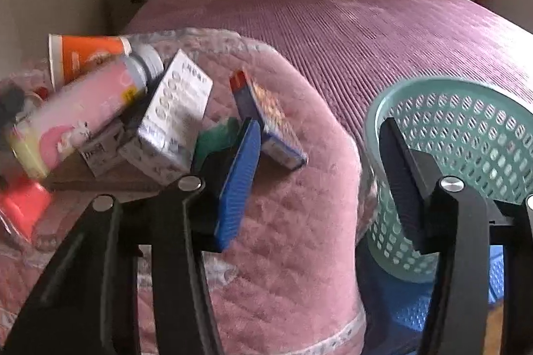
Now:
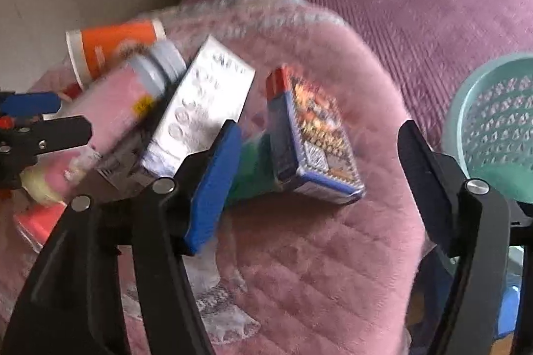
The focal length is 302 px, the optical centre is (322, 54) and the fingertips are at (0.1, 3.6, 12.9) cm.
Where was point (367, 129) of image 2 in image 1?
[305, 122]
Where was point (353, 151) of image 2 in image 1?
[296, 135]
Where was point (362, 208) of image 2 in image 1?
[308, 173]
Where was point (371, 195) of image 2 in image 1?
[313, 163]
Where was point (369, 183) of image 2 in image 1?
[311, 156]
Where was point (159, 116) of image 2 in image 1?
[146, 103]
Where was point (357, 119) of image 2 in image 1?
[296, 115]
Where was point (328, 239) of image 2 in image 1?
[284, 195]
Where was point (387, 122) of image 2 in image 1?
[319, 117]
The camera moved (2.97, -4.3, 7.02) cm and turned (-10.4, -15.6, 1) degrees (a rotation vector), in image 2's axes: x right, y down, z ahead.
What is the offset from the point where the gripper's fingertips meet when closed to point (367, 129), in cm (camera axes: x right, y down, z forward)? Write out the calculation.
In image 1: (305, 122)
Lens distortion: small
Without the rotation = (305, 122) rotated by (10.4, 15.6, -1) degrees = (389, 66)
Parallax in y = 66 - 129 = -63 px
Pixels from centre = 66 - 54 = 12 px
Depth = (focal length · move down - pixels from centre · move ahead) / parallax = (302 · (-4.3) - 12 · 7.02) / (-63) = (-1298.6 - 84.24) / (-63) = -1382.84 / (-63) = 21.9 cm
Right of the camera ≈ 3.4 cm
Down from the camera ≈ 5.6 cm
From the fingertips = (right, down, depth) - fingertips = (3.4, 5.6, 21.9) - (0.1, 3.6, 12.9) = (3.3, 2.0, 9.0) cm
Between the fingers? no
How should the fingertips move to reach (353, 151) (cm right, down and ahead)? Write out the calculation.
In image 1: (296, 135)
Lens distortion: small
Without the rotation = (296, 135) rotated by (10.4, 15.6, -1) degrees = (380, 78)
Parallax in y = 78 - 151 = -73 px
Pixels from centre = 78 - 54 = 24 px
Depth = (focal length · move down - pixels from centre · move ahead) / parallax = (302 · (-4.3) - 24 · 7.02) / (-73) = (-1298.6 - 168.48) / (-73) = -1467.08 / (-73) = 20.1 cm
Right of the camera ≈ 2.1 cm
Down from the camera ≈ 6.7 cm
From the fingertips = (right, down, depth) - fingertips = (2.1, 6.7, 20.1) - (0.1, 3.6, 12.9) = (2.0, 3.1, 7.2) cm
Between the fingers? no
